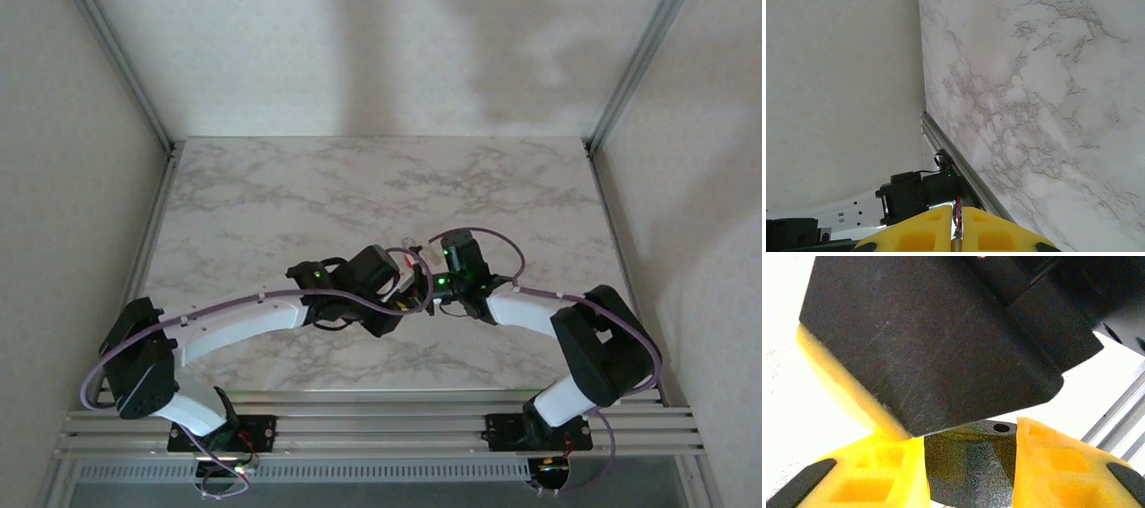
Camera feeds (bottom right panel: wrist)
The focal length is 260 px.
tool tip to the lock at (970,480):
0.018 m
